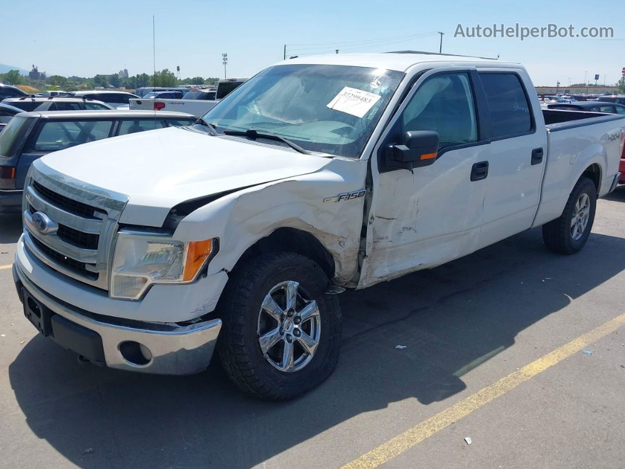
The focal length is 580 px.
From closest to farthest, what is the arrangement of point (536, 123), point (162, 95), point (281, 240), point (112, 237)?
1. point (112, 237)
2. point (281, 240)
3. point (536, 123)
4. point (162, 95)

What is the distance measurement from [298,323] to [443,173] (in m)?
1.63

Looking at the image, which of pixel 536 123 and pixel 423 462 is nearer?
pixel 423 462

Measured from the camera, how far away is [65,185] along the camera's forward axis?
10.9 feet

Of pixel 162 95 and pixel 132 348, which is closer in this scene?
pixel 132 348

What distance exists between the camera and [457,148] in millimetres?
4509

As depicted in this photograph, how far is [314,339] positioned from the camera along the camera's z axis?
3754 millimetres

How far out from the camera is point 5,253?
6.48 metres

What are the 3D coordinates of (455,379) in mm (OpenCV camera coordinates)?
(967, 980, 3942)

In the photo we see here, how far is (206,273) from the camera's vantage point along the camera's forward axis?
3047mm

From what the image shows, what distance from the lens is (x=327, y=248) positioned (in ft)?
12.4

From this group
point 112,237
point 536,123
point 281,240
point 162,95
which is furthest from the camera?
point 162,95

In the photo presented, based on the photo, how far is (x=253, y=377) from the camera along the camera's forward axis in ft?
11.0

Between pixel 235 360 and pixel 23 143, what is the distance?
5.36m

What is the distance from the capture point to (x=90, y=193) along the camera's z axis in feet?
10.4

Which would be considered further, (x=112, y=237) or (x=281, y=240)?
(x=281, y=240)

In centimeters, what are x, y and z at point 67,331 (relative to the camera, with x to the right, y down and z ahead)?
(-132, 53, 317)

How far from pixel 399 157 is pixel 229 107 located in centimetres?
166

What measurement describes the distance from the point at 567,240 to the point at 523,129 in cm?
190

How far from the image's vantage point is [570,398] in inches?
148

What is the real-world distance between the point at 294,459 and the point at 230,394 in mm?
756

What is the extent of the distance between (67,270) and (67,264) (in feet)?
0.16

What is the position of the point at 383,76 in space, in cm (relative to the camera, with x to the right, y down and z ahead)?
(52, -115, 425)
